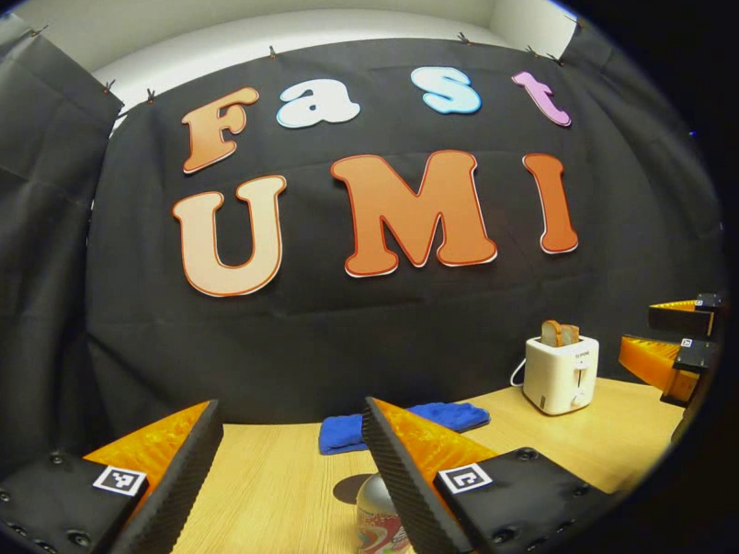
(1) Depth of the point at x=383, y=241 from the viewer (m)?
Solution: Approximately 0.623 meters
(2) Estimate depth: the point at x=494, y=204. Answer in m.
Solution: Approximately 0.651 meters
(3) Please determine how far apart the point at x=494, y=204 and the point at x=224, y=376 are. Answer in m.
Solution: Approximately 0.773 meters
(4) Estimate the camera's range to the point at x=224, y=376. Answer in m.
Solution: Approximately 0.564 meters
